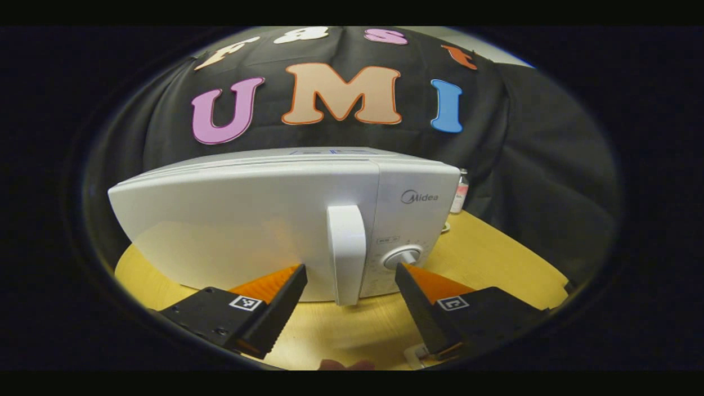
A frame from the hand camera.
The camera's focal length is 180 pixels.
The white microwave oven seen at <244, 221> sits 11.3 cm from the camera.
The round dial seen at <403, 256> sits 15.2 cm from the camera.
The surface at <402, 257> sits 15.3 cm from the camera.
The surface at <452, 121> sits 49.4 cm from the camera.
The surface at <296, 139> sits 50.3 cm from the camera.
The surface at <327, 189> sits 11.4 cm from the camera.
